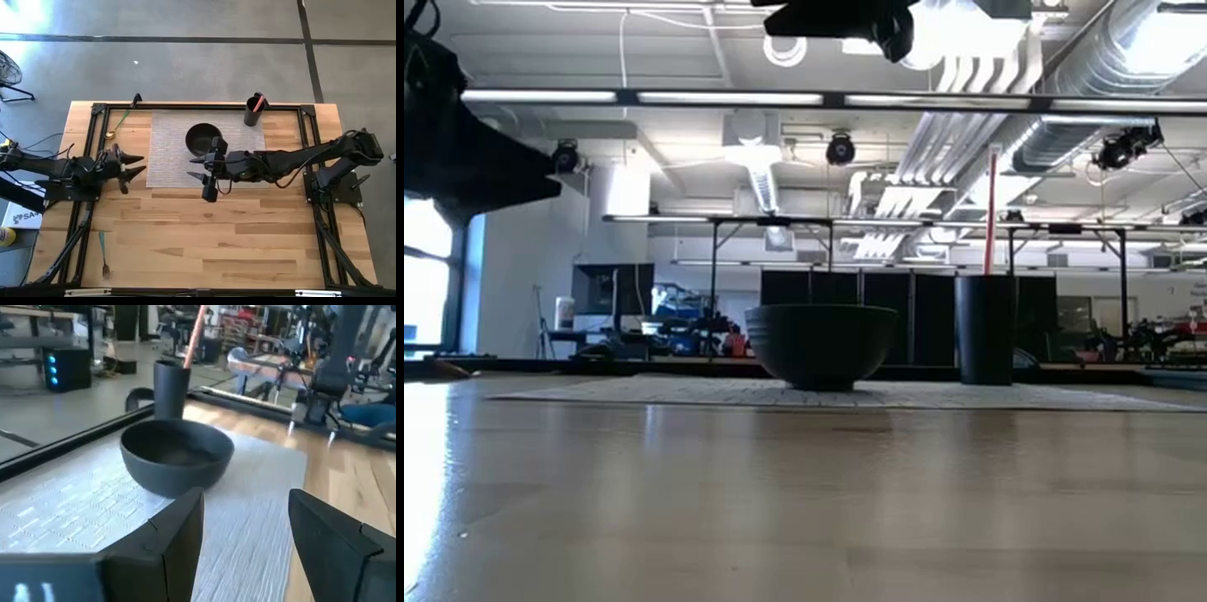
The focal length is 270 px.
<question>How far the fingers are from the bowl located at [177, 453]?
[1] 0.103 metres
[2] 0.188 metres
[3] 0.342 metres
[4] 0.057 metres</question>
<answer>[3] 0.342 metres</answer>
